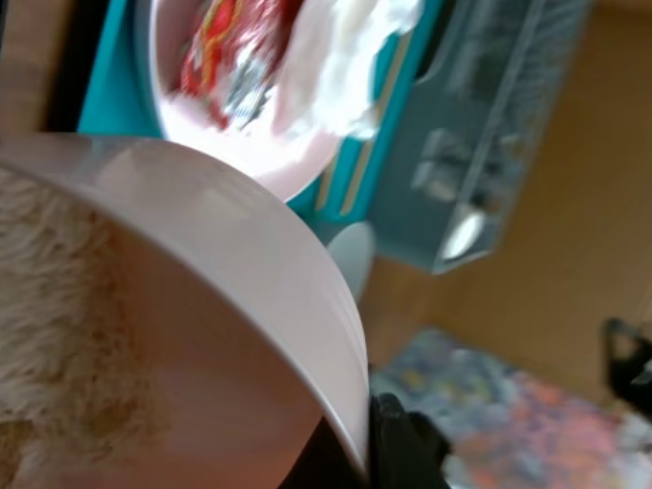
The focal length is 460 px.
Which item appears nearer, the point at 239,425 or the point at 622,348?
the point at 239,425

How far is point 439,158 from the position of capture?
429 mm

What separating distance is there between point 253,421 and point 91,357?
0.152 feet

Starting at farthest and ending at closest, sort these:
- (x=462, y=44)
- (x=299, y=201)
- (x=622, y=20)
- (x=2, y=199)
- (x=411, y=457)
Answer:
(x=622, y=20) → (x=462, y=44) → (x=299, y=201) → (x=2, y=199) → (x=411, y=457)

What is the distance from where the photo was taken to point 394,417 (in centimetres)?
7.7

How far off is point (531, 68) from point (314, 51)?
56.3cm

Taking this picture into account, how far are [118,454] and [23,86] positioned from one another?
0.416 feet

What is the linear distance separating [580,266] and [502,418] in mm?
391

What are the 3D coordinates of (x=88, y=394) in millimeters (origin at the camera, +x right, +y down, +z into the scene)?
(-64, 40, 129)

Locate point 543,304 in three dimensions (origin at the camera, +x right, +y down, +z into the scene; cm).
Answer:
(47.8, 13.3, 97.3)

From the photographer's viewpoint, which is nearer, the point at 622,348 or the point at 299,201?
the point at 299,201

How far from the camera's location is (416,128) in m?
0.43

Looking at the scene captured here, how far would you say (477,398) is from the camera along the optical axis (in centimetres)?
105.0

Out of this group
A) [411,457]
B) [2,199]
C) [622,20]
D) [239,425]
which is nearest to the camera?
[411,457]

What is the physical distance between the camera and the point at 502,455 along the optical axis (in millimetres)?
1029

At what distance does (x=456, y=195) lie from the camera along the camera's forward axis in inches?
16.70

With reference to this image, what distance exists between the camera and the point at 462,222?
1.471ft

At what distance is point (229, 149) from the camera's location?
25.9cm

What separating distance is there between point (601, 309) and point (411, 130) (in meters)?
0.74

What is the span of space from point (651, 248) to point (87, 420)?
3.401ft

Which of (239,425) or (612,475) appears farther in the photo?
(612,475)

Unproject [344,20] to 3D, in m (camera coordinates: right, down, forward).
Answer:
(0.011, -0.125, 0.258)

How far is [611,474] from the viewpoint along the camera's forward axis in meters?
0.92
